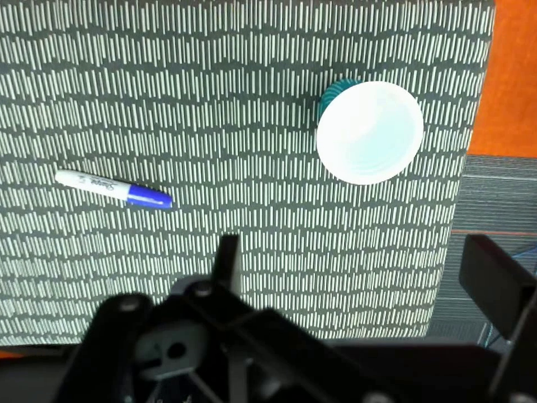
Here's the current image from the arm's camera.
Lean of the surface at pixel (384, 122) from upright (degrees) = 87°
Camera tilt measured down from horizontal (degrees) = 63°
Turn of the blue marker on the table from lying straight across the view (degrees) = 20°
